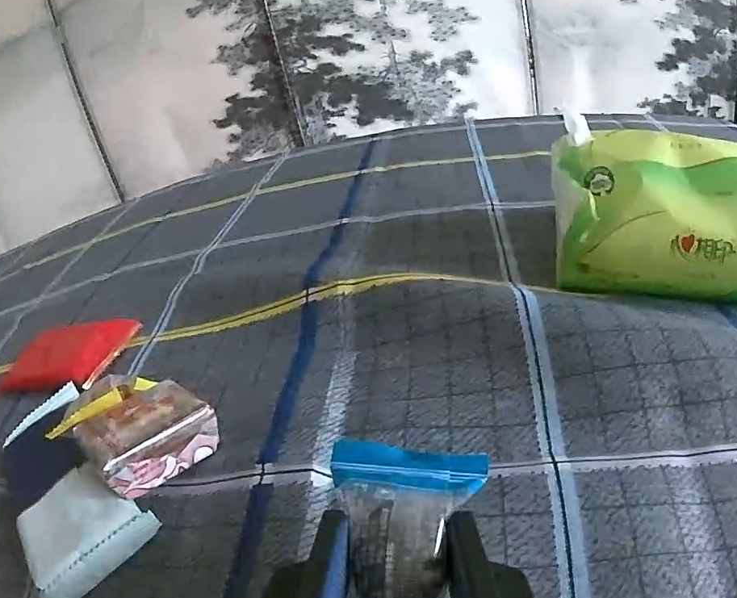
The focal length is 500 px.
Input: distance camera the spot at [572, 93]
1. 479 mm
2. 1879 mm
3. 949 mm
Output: 3.
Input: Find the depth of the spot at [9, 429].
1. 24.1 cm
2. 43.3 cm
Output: 1.
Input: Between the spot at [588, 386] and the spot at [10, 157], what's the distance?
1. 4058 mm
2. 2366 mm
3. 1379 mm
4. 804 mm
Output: 3.
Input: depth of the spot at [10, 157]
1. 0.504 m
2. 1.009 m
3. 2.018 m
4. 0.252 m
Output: 2.
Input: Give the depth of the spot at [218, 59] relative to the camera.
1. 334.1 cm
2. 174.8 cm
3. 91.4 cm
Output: 3.
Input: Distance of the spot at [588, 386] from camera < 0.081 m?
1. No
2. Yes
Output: 1.
